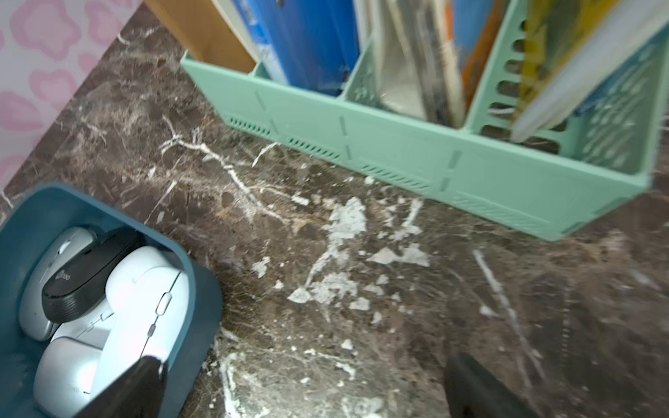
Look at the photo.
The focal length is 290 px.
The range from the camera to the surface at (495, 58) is 19.4 centimetres.
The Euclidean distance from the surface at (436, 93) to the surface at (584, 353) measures 18.6 centimetres.
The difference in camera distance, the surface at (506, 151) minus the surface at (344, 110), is -3.1 centimetres.
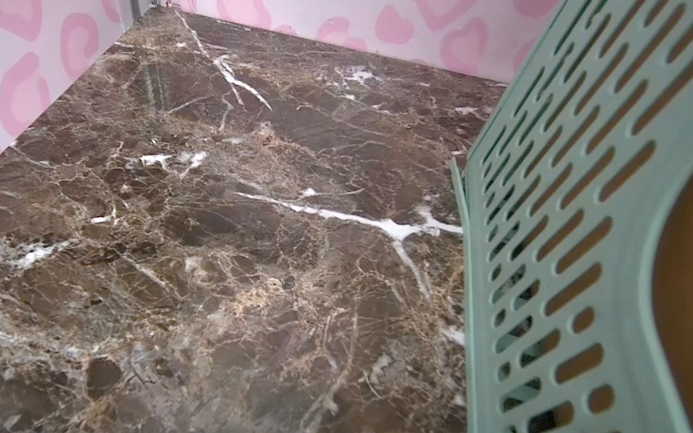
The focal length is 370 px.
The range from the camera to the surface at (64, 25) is 30.0 centimetres.
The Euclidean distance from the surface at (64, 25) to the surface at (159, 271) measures 26.6 centimetres.
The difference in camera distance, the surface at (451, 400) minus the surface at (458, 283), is -4.8 centimetres.
